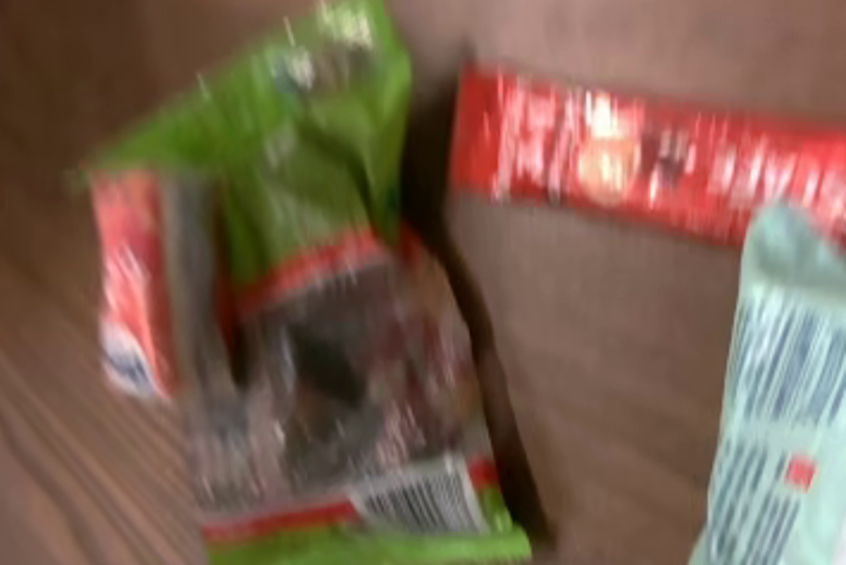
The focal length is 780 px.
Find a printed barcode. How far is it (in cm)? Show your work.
Location: (420, 501)
Endpoints: (418, 468), (418, 530)
Apparent size = 530 - 468 = 62 px
Physical size ≈ 1.8 cm
Depth = focal length · physical size / apparent size = 780 · 1.8 / 62 = 22.6 cm
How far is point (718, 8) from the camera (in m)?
0.191
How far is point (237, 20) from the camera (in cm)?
29.5
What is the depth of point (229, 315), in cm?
25.3
